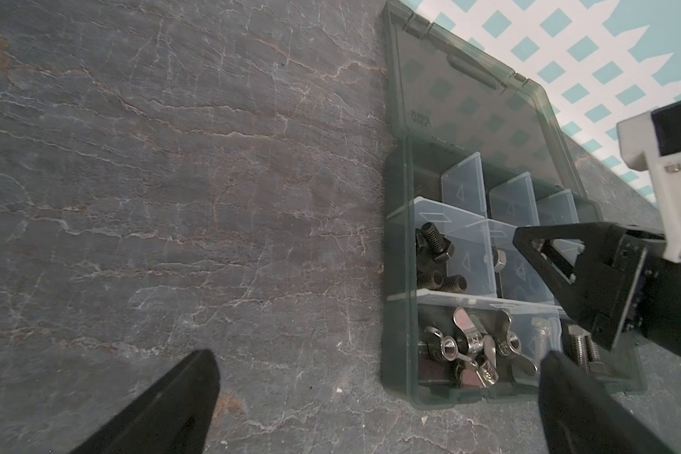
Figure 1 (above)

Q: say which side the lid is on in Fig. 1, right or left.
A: right
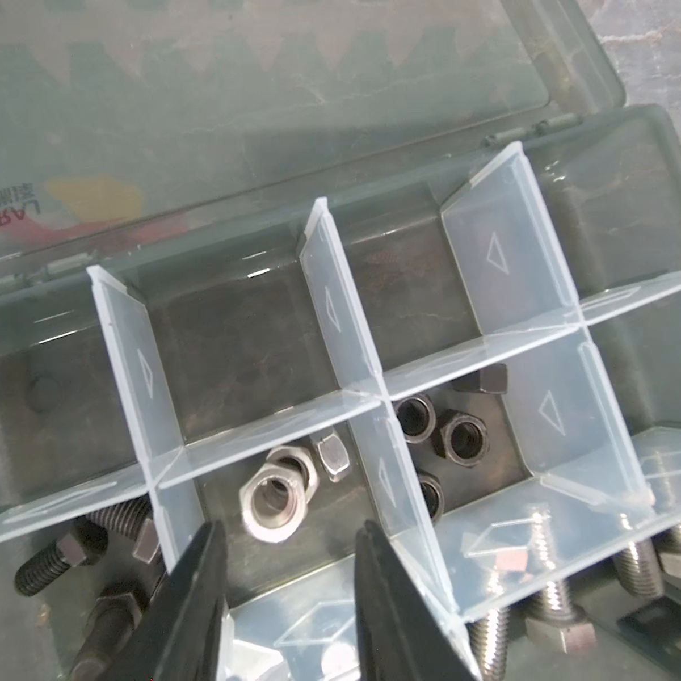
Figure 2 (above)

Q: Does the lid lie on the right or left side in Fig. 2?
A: left
